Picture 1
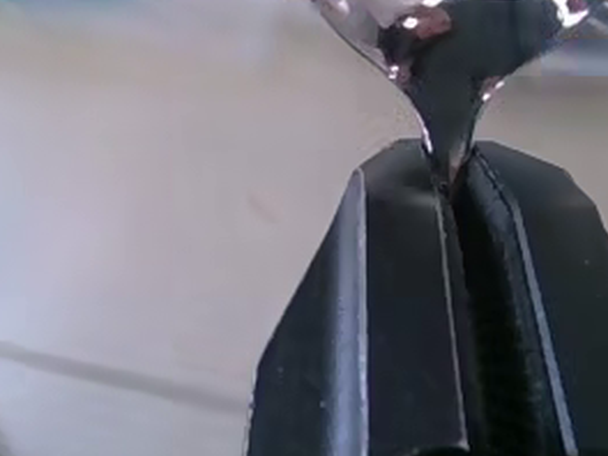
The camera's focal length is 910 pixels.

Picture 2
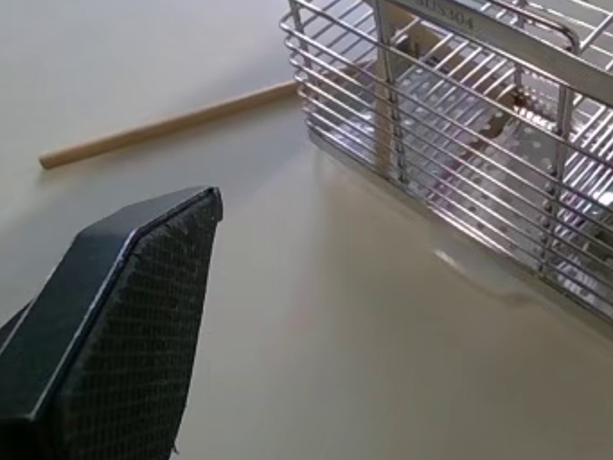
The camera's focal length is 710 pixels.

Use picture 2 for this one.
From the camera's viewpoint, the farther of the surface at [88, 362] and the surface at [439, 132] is the surface at [439, 132].
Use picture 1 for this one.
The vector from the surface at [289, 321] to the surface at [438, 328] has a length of 1.2cm.
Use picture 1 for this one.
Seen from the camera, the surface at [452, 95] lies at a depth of 10.1cm.
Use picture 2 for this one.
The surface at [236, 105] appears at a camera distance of 39.2cm.
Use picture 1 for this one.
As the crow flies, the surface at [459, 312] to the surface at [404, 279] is 0.5cm.
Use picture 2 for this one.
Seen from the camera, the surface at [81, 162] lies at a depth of 39.5cm.
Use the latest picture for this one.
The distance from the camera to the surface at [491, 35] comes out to 19.2cm.
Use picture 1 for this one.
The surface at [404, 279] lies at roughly 6.9cm from the camera.
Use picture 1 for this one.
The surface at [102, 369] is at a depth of 34.0cm.
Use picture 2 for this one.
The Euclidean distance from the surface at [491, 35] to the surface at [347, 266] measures 15.4cm.
